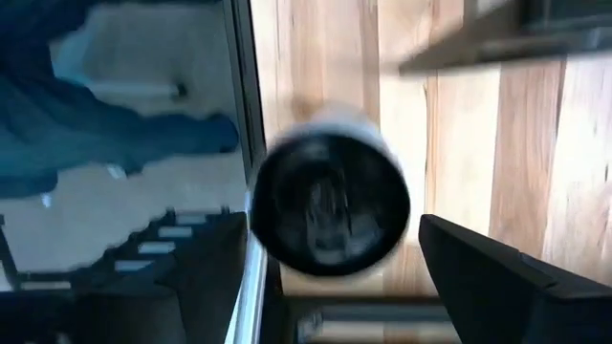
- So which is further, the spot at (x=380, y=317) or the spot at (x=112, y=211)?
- The spot at (x=112, y=211) is deeper.
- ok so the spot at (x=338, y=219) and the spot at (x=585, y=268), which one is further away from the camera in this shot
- The spot at (x=585, y=268) is deeper.
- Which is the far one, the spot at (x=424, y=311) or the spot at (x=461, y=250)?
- That would be the spot at (x=424, y=311).
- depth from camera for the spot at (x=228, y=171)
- The camera is 118.0 cm from the spot at (x=228, y=171).
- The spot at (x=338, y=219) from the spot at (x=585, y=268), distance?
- Roughly 27.4 cm in a straight line.
